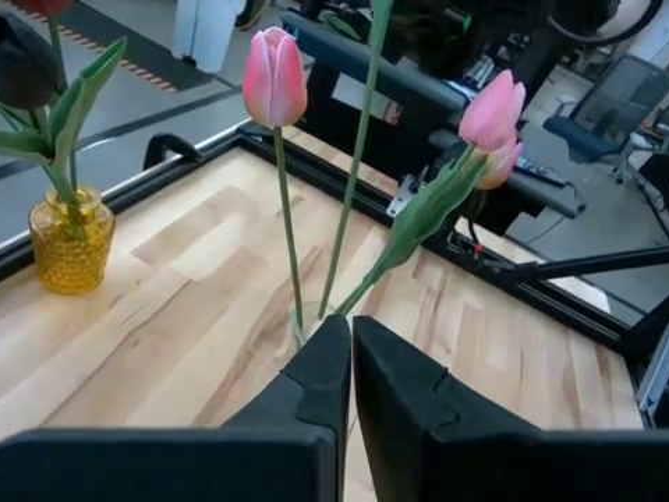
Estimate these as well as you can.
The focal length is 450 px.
I'm wondering how far the surface at (110, 350) is from the surface at (273, 326). Report lengths in cm. A rough figure will do. Format: JSON
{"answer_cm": 17}

What's the distance to the surface at (587, 151) from the camera position, in cm? A rough figure will do. Format: JSON
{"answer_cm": 352}

which of the surface at (110, 350) and the surface at (445, 356) does the camera see from farther away
Format: JSON
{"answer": "surface at (445, 356)"}

Give me the direct distance from the surface at (160, 144) to the surface at (445, 356). Report lengths in cm. A rough figure will do. Format: JSON
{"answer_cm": 49}

The surface at (273, 326) is how far from the camera, in cm? A rough figure will do. Format: JSON
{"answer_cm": 50}

How far does the camera sit from the surface at (9, 191), in cm? A rough figure will do. Format: JSON
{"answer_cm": 162}

How far from the camera would you say the surface at (160, 144) is, in cm? A rough figure will do. Format: JSON
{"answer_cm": 65}

